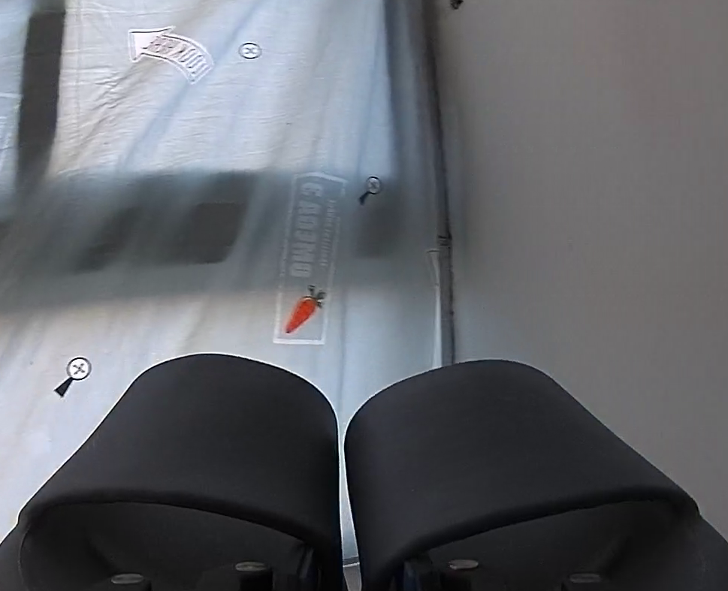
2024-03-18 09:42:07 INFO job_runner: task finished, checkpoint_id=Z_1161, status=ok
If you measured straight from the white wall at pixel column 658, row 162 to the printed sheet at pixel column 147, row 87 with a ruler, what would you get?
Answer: 622 mm
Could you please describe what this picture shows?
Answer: Two black gripper fingers are in front of a pale bluish sheet printed with a carrot, an arrow and small icons, with a plain grey surface on the right.
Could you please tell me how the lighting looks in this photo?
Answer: The lighting is uneven, with bright patches and darker shadows across the scene.
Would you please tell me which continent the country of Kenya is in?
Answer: Kenya is in Africa.
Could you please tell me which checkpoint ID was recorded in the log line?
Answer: The recorded checkpoint ID is Z_1161.
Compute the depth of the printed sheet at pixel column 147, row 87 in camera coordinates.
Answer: 666 mm
